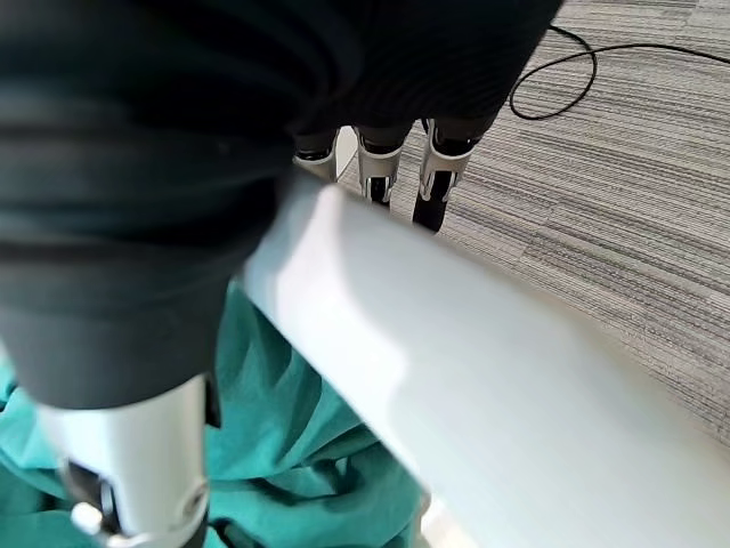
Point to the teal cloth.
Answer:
(297, 457)

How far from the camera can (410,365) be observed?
6.3 centimetres

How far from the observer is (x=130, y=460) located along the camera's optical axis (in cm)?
7.0

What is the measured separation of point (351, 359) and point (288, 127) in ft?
0.147

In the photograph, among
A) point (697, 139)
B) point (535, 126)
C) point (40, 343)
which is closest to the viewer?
point (40, 343)

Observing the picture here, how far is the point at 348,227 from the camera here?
0.240ft

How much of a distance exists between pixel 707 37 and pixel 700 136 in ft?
0.602

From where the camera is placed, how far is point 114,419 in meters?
0.066

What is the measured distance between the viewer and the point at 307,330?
0.074m

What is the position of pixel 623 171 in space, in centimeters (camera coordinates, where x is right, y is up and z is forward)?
(39.9, 17.4, 52.0)

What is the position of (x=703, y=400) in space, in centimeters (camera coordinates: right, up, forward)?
(41.6, -12.7, 41.5)

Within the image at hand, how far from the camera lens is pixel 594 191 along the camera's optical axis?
528mm

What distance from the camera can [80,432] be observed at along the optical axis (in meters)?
0.069

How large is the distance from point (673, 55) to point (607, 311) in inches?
16.64

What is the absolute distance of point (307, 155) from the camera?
0.460 feet

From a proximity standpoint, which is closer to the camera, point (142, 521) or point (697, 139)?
point (142, 521)

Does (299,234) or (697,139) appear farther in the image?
(697,139)

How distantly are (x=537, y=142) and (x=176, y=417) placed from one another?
676 millimetres
